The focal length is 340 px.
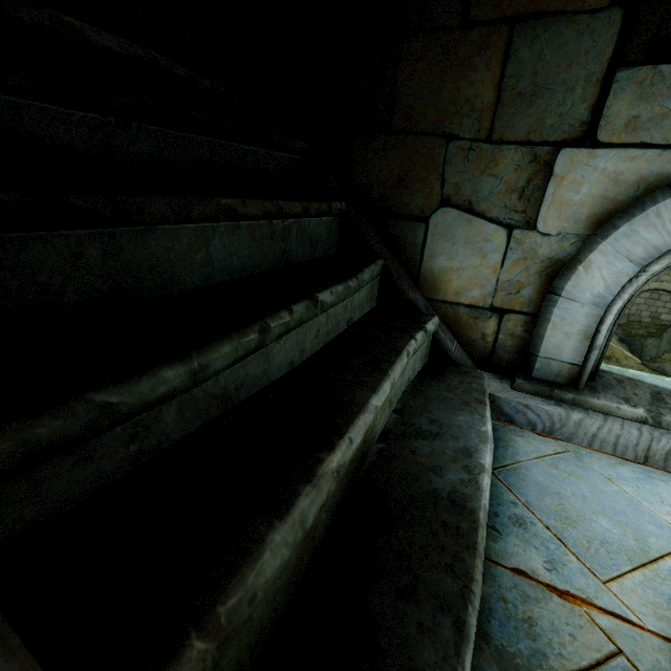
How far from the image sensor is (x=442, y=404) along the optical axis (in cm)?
151

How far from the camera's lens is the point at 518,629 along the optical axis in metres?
0.94

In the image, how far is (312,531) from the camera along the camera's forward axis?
28.4 inches

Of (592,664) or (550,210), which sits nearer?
(592,664)

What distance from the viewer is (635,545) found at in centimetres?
121

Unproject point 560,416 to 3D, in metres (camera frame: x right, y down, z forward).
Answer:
(1.16, 0.42, 1.73)

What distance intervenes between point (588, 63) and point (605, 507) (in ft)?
6.35

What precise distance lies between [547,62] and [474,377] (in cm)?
154

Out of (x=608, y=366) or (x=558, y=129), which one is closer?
(x=558, y=129)

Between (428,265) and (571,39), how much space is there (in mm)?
1179

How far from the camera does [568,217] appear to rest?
67.7 inches

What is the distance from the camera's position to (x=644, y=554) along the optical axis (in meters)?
1.18

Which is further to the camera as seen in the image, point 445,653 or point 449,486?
point 449,486

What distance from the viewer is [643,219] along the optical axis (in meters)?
1.56

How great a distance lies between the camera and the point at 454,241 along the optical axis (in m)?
1.99

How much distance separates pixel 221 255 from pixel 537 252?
164 cm

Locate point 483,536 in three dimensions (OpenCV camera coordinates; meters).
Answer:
(0.41, 0.55, 0.92)

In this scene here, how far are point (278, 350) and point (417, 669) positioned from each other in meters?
0.79

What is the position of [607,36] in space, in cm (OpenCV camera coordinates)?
(119, -131, 146)

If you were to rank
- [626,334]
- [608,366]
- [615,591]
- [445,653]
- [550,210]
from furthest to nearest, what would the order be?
[626,334] > [608,366] > [550,210] > [615,591] > [445,653]

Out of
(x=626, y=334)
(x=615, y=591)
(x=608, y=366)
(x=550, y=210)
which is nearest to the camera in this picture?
(x=615, y=591)

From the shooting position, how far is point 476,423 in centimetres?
139

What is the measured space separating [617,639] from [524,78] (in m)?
2.21
